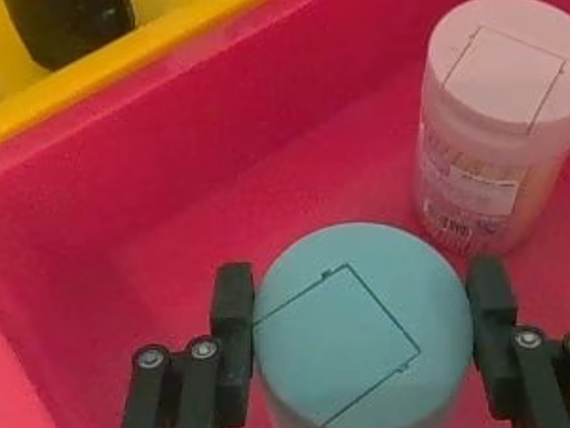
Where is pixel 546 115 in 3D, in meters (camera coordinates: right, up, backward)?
(0.070, 0.026, -0.194)

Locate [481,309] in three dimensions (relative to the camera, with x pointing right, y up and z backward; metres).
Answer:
(0.040, -0.019, -0.152)

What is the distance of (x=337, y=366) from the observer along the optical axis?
0.156 m

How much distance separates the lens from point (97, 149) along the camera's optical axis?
8.87 inches

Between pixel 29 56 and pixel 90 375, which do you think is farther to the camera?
pixel 29 56

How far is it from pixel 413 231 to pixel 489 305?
116 millimetres

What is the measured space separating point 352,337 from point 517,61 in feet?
0.316

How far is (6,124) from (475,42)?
135 millimetres

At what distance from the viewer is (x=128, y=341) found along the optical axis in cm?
25.3

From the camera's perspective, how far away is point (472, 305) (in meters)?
0.157

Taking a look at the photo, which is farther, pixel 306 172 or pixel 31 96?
pixel 306 172

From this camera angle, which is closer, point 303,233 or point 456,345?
point 456,345

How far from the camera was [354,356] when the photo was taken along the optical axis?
0.511 feet

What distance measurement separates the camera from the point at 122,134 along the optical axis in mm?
227

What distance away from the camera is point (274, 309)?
0.534 feet

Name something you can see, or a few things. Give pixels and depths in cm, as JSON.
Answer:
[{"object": "teal-lidded jar", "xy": [358, 333], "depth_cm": 15.8}, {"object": "pink-lidded jar", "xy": [504, 122], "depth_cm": 19.5}]

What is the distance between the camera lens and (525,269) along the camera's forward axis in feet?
0.848

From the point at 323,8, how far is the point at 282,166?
64 mm
